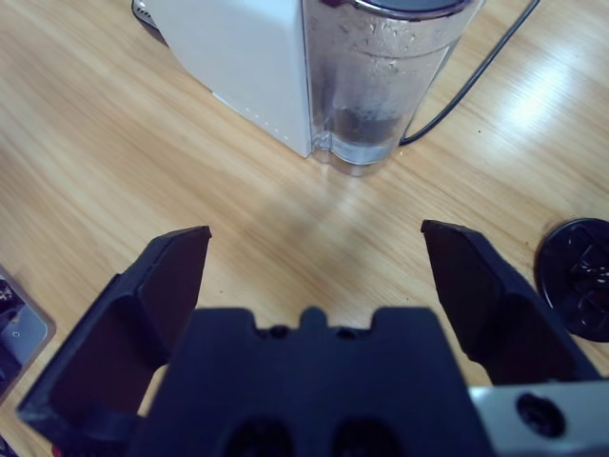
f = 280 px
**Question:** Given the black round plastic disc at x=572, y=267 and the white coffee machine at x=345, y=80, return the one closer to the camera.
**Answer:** the white coffee machine

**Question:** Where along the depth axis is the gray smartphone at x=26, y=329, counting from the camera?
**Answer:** around 24.9 centimeters

